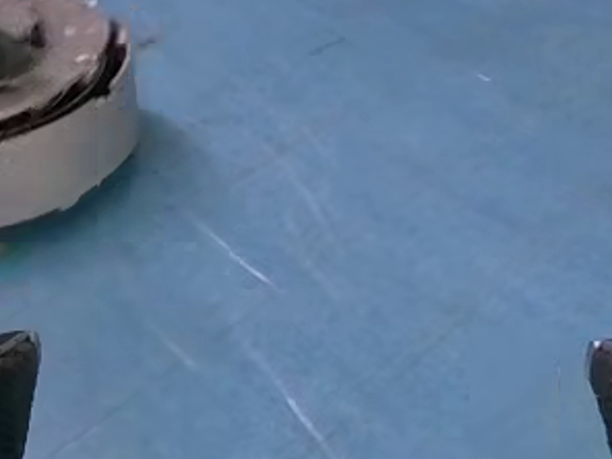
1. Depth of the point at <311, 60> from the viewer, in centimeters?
30.2 cm
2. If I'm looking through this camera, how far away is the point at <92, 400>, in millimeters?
183 mm
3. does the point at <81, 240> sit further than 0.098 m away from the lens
yes
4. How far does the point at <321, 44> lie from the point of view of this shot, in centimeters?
31.1 cm
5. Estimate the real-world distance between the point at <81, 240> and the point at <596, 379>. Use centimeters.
15.5 cm
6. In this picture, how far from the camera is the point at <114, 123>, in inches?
8.8 in
